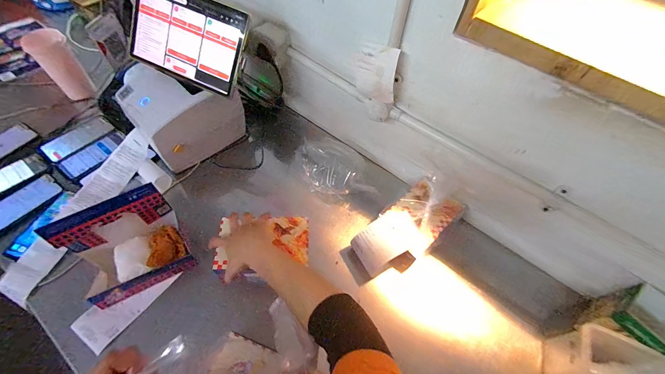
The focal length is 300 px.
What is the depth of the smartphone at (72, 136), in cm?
74.9
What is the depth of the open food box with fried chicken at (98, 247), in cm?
53.9
